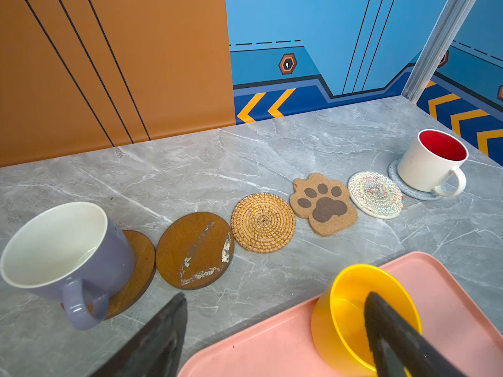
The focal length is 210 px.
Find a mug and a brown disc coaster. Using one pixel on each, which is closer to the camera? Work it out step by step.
Mug: at (417, 168), depth ≈ 38.7 cm
Brown disc coaster: at (195, 249), depth ≈ 30.6 cm
Comparison: 30.6 < 38.7
Answer: brown disc coaster
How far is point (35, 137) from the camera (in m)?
0.40
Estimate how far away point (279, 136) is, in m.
0.50
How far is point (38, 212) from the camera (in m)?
0.34
